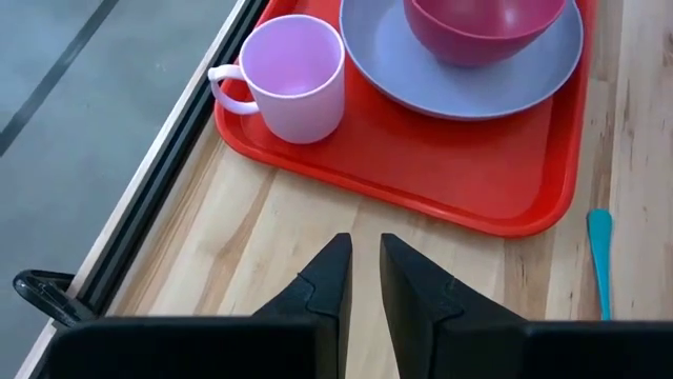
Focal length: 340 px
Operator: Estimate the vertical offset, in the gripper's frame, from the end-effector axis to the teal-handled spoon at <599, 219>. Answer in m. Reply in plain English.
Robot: The up/down move of the end effector in its own frame that lines it up with the teal-handled spoon at <599, 219> is 0.073 meters down.
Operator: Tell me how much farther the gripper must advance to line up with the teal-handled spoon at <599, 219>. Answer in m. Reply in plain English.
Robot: Measured along the approach axis, the fingertips are short of the teal-handled spoon at <599, 219> by 0.186 meters.
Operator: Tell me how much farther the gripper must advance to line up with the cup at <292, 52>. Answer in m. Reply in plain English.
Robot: Measured along the approach axis, the fingertips are short of the cup at <292, 52> by 0.240 meters.
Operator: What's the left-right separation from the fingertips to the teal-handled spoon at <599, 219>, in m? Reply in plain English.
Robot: With respect to the gripper tips, the lateral displacement of the teal-handled spoon at <599, 219> is 0.228 meters right.
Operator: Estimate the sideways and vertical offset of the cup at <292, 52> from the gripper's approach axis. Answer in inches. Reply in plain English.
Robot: The in-plane displacement from the gripper axis to the cup at <292, 52> amounts to 2.1 inches left and 2.8 inches up.
